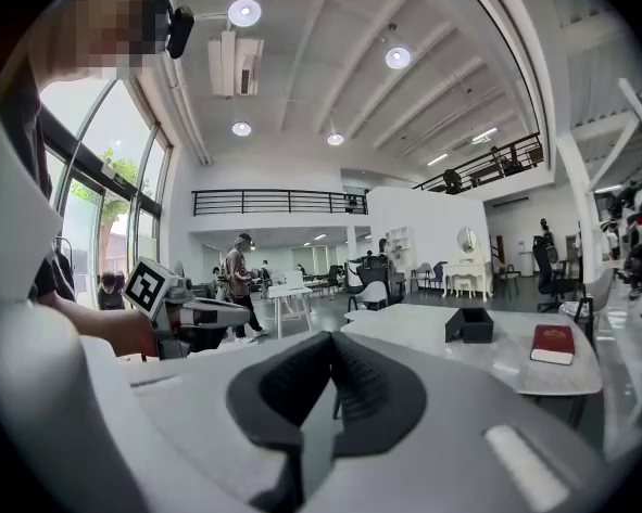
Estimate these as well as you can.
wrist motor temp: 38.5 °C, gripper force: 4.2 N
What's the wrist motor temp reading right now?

The wrist motor temp is 38.5 °C.

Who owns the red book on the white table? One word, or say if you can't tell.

Unknown

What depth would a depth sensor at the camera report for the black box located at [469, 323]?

0.51 metres

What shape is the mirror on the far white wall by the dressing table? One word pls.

Round

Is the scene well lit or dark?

It's well lit, with daylight from the tall windows and ceiling lights on.

